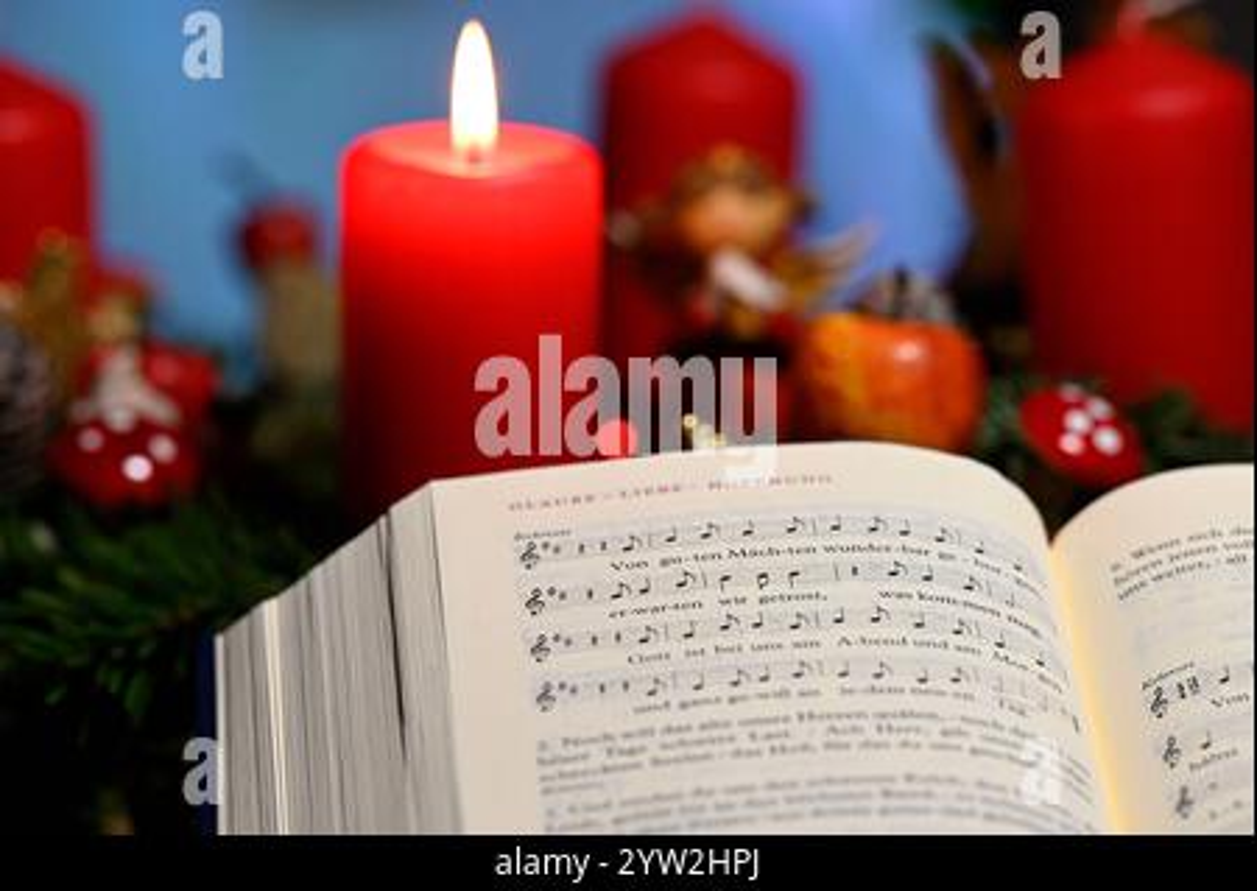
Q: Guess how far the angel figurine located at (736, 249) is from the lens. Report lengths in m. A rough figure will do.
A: 0.82 m.
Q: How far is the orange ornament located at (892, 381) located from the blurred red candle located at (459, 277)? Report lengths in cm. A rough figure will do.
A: 10 cm.
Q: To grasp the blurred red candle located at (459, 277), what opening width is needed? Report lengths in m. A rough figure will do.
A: 0.05 m.
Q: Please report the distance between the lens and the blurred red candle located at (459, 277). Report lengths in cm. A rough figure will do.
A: 69 cm.
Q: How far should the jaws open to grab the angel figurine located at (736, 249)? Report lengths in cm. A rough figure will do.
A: 6 cm.
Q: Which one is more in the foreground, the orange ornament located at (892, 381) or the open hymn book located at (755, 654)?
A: The open hymn book.
